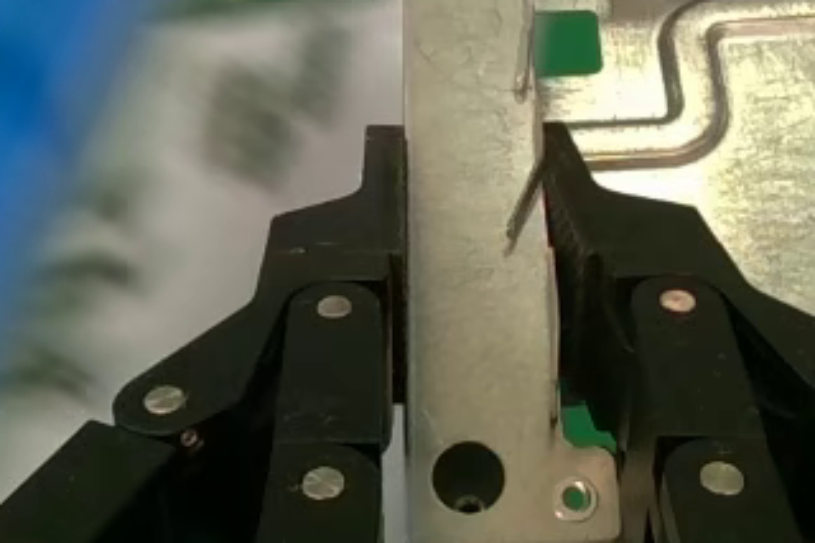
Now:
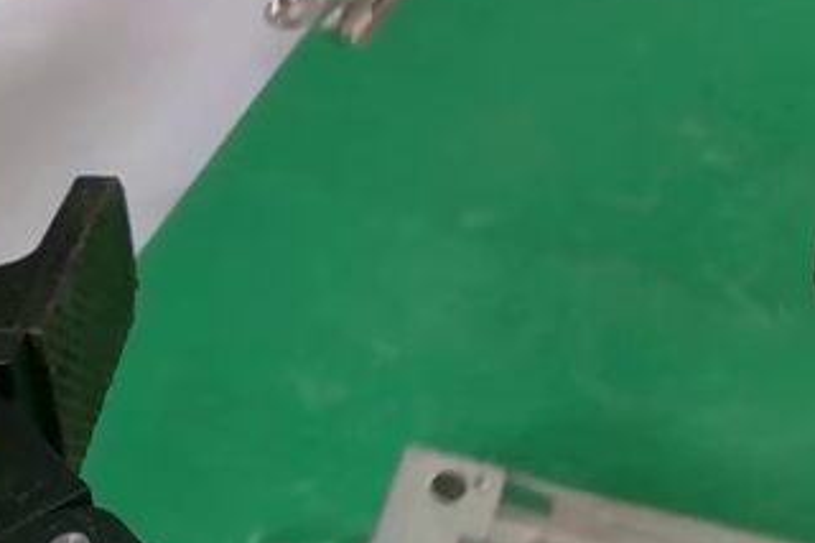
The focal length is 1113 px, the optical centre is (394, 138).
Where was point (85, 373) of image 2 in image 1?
on the gripper
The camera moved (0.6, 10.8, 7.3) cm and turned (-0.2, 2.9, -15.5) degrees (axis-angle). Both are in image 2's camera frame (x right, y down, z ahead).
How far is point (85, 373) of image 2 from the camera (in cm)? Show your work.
In image 1: it moves with the camera, so can't triangulate
Depth ≈ 13.3 cm
